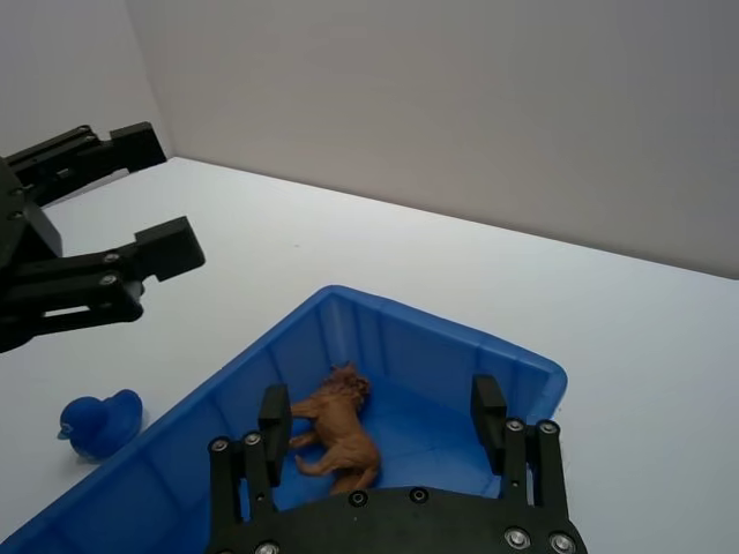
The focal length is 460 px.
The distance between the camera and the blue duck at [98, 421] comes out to 31 centimeters.
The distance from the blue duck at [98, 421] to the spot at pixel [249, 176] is 48 centimeters.
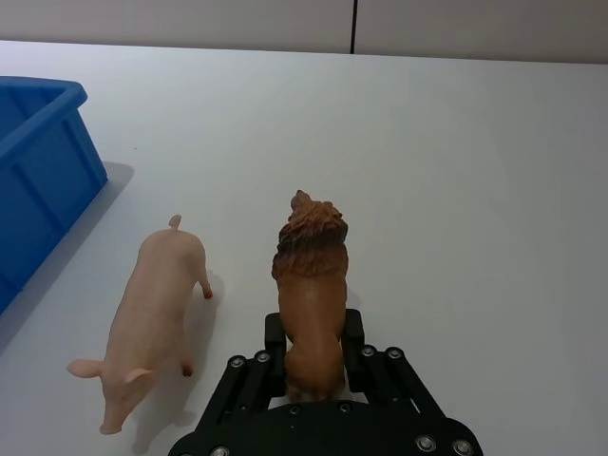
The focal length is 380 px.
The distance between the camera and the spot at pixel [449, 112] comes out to 35 centimeters.
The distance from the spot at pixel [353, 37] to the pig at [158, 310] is 40 centimeters.
